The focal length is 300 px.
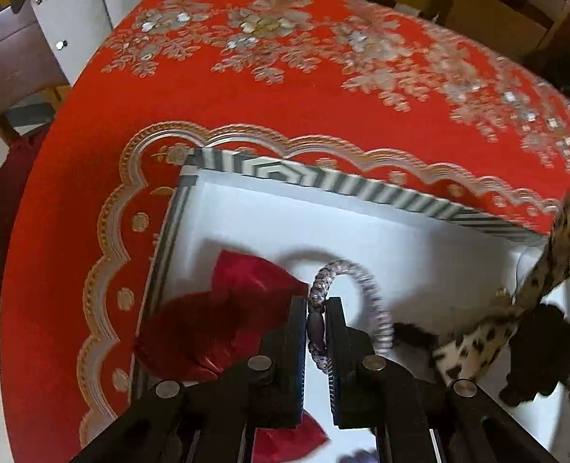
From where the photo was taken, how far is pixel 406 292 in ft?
0.515

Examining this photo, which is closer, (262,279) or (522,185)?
(262,279)

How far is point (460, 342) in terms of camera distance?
0.438 feet

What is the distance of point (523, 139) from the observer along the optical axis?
23.2 centimetres

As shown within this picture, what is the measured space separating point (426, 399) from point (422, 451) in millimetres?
22

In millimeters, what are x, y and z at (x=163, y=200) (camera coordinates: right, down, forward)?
(-71, -18, 161)

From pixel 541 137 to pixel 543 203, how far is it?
4.34 inches

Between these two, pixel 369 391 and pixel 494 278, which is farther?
pixel 494 278

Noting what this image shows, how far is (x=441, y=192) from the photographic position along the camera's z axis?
0.616 feet

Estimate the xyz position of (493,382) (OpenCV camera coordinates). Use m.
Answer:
(0.138, 0.102, 0.143)

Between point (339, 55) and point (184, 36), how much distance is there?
0.140 m

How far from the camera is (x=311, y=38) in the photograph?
0.227 m

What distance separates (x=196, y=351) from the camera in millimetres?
112

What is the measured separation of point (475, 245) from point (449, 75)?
0.628 feet

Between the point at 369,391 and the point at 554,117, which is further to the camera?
the point at 554,117

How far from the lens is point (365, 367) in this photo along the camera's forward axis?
0.073 meters

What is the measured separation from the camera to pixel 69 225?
0.488 ft

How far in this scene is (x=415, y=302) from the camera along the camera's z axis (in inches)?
6.13

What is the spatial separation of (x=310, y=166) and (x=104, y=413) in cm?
17.2

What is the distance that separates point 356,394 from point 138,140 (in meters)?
0.187

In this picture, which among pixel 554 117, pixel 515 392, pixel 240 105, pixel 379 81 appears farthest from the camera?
pixel 554 117

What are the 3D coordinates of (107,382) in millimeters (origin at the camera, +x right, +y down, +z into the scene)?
(-99, 80, 124)

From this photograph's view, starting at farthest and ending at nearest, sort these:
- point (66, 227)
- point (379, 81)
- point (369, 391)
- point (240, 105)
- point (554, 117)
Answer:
point (554, 117) > point (379, 81) > point (240, 105) > point (66, 227) > point (369, 391)
